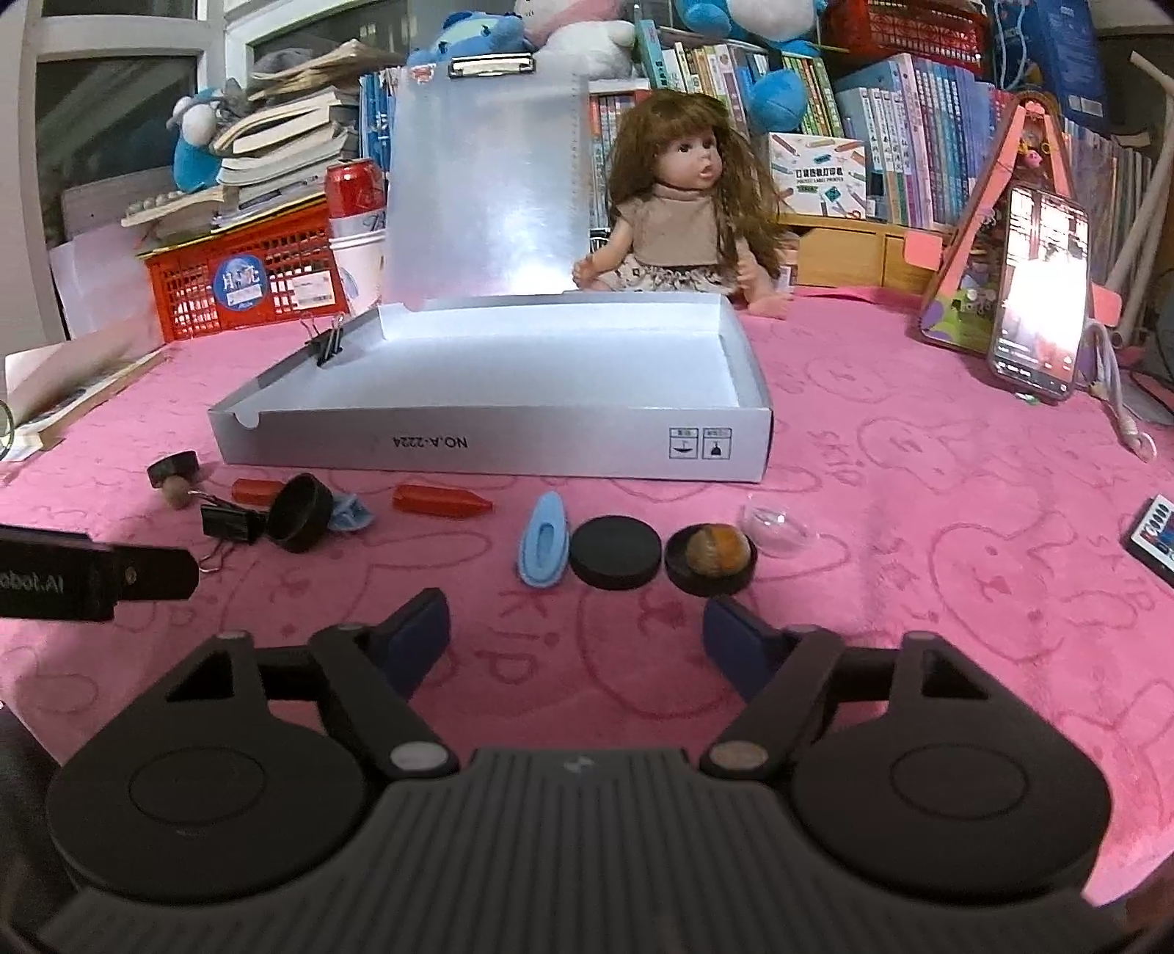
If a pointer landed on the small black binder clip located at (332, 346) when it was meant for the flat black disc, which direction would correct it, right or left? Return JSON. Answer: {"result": "right"}
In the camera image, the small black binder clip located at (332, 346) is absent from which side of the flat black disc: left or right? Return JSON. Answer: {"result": "right"}
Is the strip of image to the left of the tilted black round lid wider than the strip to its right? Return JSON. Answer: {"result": "no"}
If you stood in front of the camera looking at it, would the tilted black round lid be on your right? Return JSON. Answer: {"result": "yes"}
